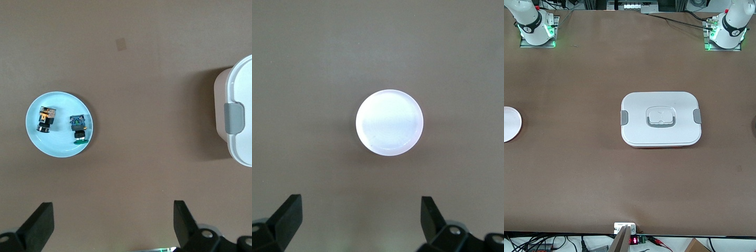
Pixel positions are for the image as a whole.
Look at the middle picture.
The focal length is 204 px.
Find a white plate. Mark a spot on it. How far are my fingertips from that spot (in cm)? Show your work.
Where the fingertips would meet: pixel (363, 200), depth ≈ 16.4 cm
White plate: pixel (389, 122), depth ≈ 56.8 cm
Forward = object depth - fingertip depth = 56.8 - 16.4 = 40.4 cm
Right of the fingertips ≈ 4.7 cm
Down from the fingertips ≈ -7.2 cm
Distance = sqrt(forward^2 + right^2 + down^2) = sqrt(40.4^2 + 4.7^2 + (-7.2)^2) = 41.3 cm
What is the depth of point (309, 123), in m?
0.58
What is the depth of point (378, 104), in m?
0.56
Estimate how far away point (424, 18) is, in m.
0.53
